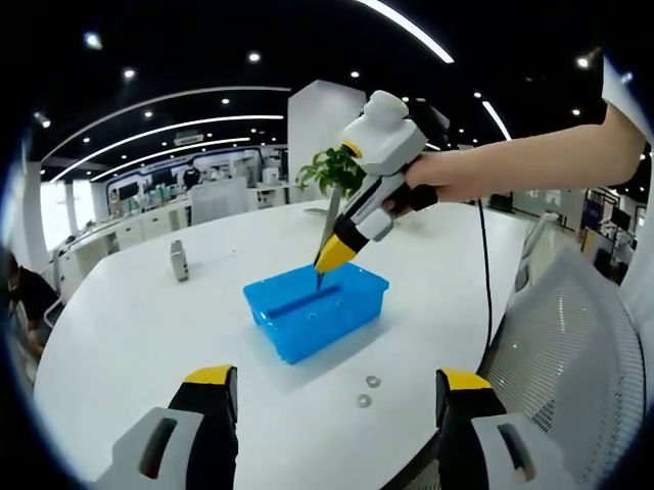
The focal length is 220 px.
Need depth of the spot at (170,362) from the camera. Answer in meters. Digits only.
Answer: 0.196
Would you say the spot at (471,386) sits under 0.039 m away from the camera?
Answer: nope
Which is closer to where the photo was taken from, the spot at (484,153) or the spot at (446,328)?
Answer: spot at (484,153)
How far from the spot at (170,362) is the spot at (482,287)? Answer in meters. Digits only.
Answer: 0.542
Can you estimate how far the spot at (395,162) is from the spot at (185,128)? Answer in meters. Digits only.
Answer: 5.338
